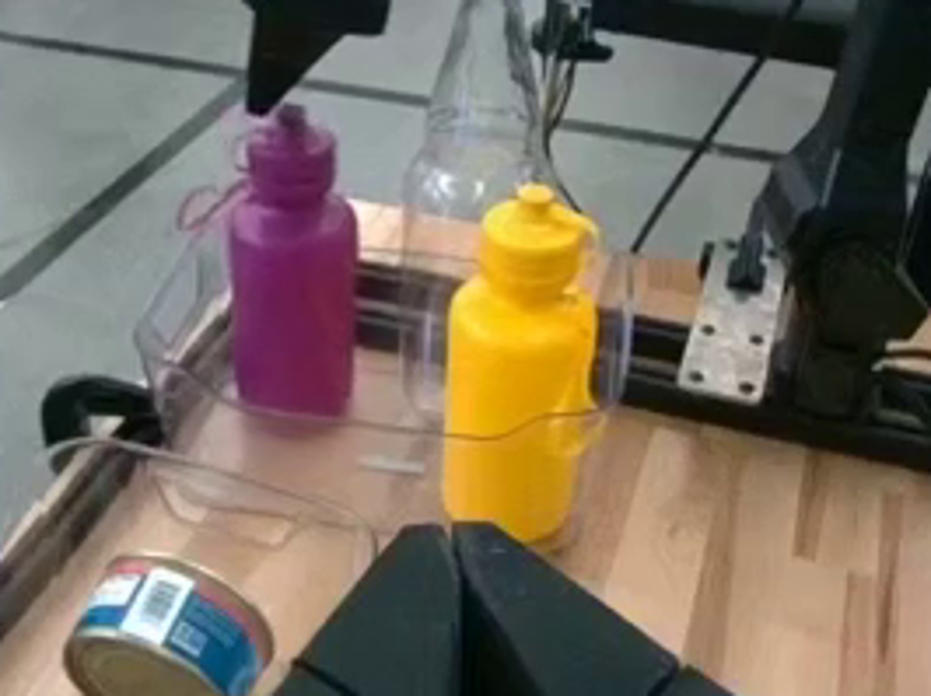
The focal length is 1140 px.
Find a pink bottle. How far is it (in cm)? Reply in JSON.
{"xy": [288, 215], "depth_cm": 61.1}
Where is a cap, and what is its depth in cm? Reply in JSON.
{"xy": [537, 236], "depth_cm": 51.6}
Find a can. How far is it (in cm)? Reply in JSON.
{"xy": [173, 638], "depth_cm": 46.1}
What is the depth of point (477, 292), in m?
0.549
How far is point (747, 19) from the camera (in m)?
0.914
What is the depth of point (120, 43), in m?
3.498
